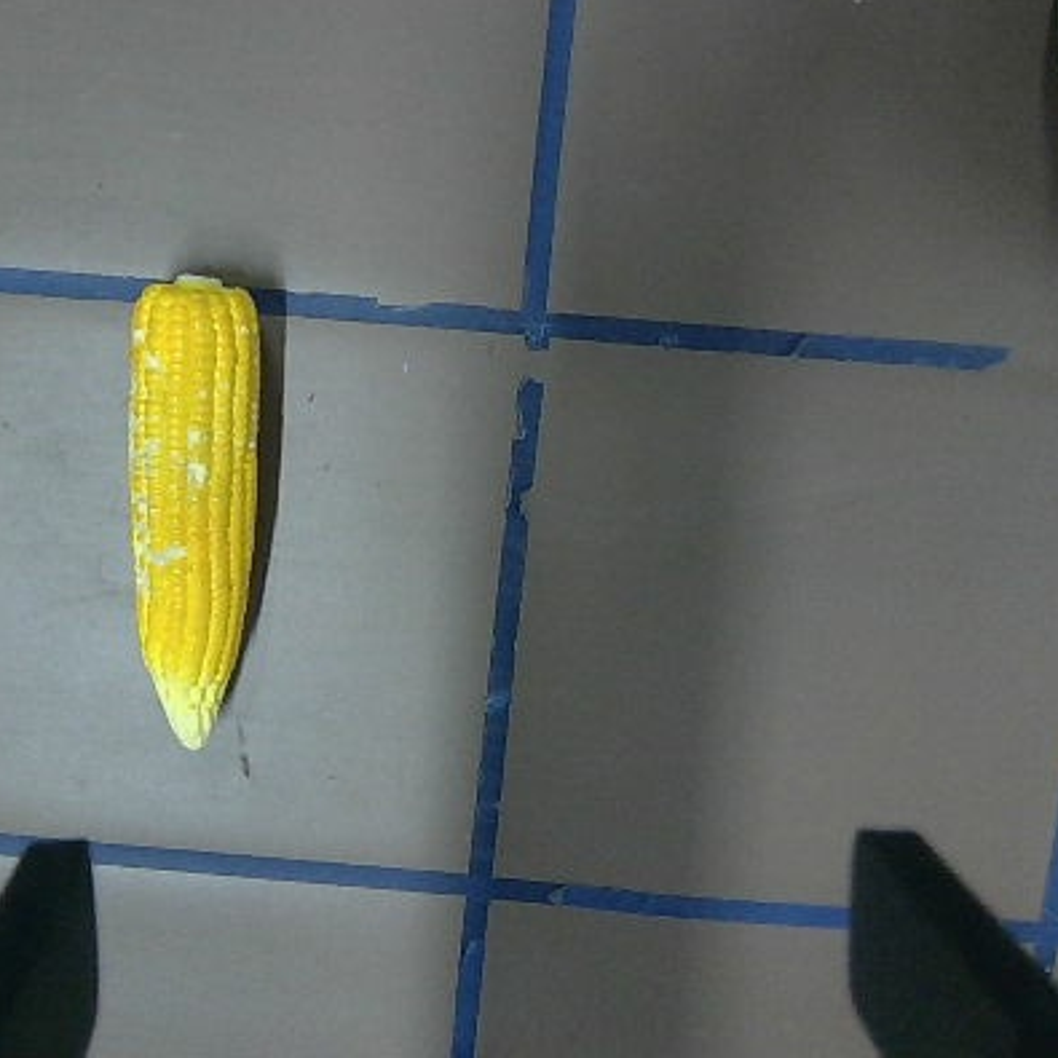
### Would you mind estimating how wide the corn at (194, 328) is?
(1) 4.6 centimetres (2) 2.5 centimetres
1

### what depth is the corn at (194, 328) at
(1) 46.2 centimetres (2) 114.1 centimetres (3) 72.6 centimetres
1

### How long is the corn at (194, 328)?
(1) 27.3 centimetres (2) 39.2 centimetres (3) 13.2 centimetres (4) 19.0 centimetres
4

